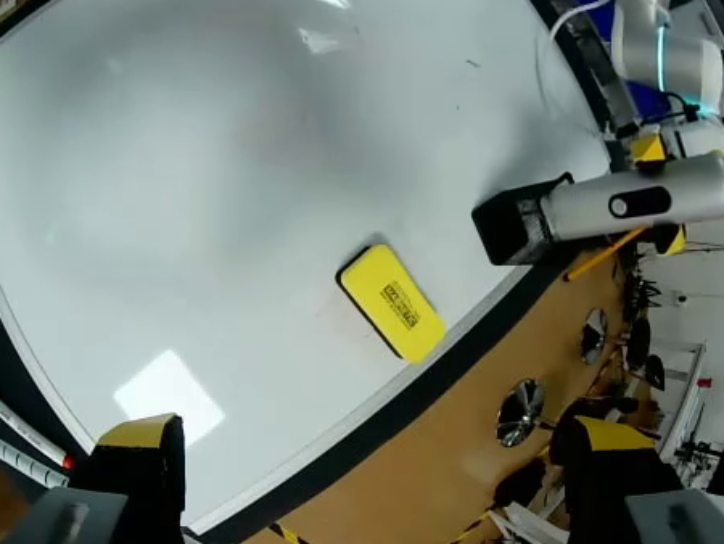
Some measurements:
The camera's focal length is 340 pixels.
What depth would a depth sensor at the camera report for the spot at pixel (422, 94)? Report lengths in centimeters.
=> 33.3 cm
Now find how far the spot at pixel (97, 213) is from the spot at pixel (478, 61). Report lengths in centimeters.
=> 46.3 cm
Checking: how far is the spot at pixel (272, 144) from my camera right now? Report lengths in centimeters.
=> 27.4 cm
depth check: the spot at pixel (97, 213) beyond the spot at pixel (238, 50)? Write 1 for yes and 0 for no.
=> 0
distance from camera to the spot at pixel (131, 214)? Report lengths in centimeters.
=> 22.7 cm
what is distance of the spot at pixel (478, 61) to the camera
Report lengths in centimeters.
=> 36.8 cm
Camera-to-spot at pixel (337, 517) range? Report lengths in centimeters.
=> 111.4 cm
